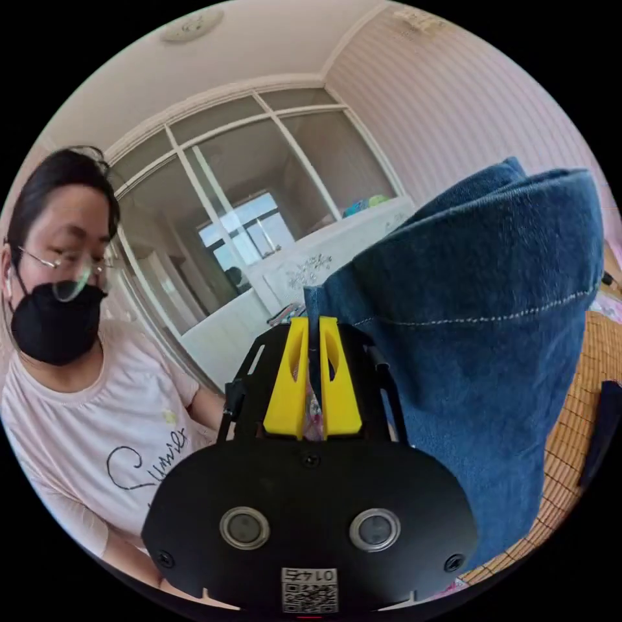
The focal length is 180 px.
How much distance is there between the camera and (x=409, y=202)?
1.78 meters

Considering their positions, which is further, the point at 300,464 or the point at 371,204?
the point at 371,204

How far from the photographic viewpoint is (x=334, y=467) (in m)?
0.04

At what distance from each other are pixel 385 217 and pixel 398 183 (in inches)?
26.63

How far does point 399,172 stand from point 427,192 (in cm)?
44.6

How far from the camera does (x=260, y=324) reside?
152.7cm

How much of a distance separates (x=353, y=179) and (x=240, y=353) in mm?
2356

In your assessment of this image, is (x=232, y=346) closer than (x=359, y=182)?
Yes

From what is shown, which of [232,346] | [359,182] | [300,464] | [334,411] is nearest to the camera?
[300,464]

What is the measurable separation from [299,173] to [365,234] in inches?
38.67

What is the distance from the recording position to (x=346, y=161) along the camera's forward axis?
5.830ft

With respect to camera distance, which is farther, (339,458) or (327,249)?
(327,249)

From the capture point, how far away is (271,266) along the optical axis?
4.908 feet

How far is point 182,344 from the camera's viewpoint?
130.7 centimetres

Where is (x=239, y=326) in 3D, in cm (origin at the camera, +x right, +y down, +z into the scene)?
(-61.5, 8.1, 144.5)

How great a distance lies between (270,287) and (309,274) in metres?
0.36

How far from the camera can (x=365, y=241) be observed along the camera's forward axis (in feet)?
5.48

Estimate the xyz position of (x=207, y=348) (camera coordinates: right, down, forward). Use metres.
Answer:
(-0.898, 0.268, 1.376)

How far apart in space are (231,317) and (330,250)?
1.06 meters

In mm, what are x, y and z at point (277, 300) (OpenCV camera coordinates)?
(-304, -139, 1535)

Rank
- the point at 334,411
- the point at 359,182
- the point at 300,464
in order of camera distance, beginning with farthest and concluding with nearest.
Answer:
the point at 359,182 > the point at 334,411 > the point at 300,464

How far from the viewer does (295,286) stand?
5.103 ft

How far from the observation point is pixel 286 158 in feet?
5.05
